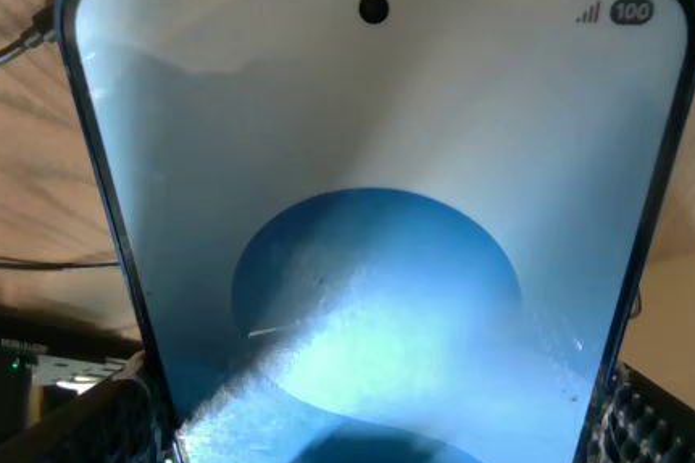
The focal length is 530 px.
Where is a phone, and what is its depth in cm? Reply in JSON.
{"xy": [384, 125], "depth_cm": 7.3}
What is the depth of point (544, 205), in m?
0.078
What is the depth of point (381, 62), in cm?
6.9
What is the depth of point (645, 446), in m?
0.081
